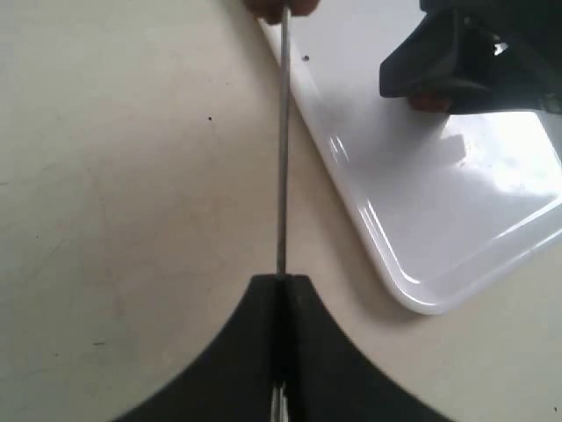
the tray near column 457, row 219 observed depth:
26.8 cm.
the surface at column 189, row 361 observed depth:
20.1 cm.
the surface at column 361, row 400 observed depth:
6.4 cm.
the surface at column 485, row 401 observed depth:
24.5 cm.
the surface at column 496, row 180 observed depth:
28.6 cm.
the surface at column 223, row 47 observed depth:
24.7 cm.
